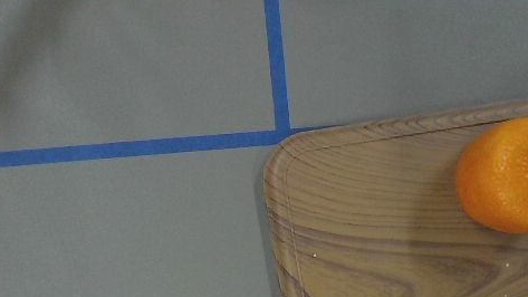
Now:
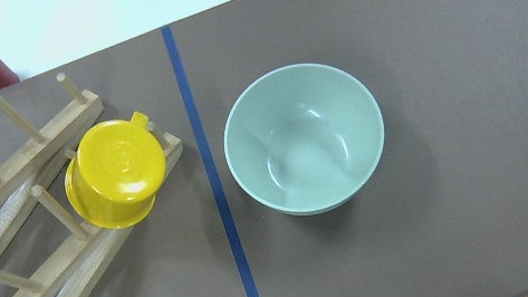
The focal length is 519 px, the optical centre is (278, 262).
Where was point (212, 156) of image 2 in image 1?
out of view
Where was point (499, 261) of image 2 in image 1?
out of view
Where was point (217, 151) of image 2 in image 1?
out of view
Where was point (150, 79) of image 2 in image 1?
out of view
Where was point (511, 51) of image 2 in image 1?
out of view
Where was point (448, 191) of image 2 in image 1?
out of view
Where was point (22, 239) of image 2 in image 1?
out of view
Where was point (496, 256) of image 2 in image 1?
out of view
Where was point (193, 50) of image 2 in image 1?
out of view
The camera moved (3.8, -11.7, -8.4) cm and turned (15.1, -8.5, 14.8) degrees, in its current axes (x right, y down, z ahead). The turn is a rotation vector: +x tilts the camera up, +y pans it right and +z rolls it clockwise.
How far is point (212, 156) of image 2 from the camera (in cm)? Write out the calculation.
Same point in image 1: out of view, so can't triangulate
Estimated depth: about 50.6 cm
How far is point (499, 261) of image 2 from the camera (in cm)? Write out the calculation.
Same point in image 1: out of view, so can't triangulate
Estimated depth: about 44.7 cm
